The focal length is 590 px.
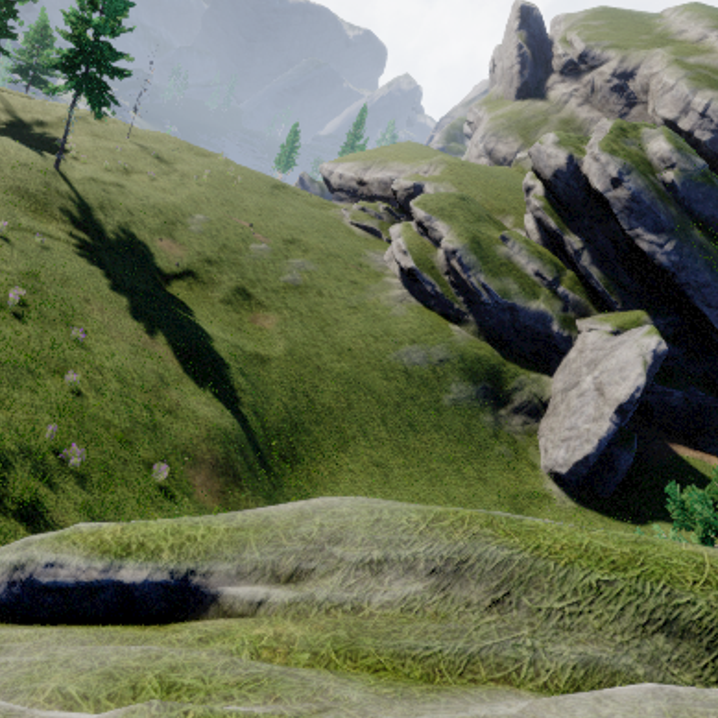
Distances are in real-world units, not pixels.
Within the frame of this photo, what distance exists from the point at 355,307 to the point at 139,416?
19288 mm

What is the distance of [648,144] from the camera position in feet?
124

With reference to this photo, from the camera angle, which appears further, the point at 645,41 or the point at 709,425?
the point at 645,41

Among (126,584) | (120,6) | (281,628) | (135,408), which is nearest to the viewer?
(281,628)

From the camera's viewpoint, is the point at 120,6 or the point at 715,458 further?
the point at 715,458

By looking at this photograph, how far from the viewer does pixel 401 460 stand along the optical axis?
30.6 metres

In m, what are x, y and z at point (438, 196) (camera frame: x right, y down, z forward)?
(5.94, -12.45, 44.26)

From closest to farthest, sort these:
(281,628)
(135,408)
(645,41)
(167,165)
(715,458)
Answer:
(281,628)
(135,408)
(715,458)
(167,165)
(645,41)

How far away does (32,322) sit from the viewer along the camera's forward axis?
21.3 m

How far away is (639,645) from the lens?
3.28 meters

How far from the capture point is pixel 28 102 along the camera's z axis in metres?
46.2

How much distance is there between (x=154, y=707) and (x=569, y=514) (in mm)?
31122

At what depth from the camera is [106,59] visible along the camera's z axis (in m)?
30.5

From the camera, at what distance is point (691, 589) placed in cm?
337

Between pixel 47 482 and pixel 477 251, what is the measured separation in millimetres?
31270

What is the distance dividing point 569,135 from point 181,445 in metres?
35.8

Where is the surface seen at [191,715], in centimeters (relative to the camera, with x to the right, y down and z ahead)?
(-74, 152, 276)

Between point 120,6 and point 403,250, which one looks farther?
point 403,250

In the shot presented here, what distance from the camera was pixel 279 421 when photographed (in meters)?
28.0

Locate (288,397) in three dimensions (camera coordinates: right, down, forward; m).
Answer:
(-3.57, 1.77, 29.75)

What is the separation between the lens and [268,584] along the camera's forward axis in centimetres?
402

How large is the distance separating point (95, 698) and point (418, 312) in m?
36.3

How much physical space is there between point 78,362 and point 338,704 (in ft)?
68.7
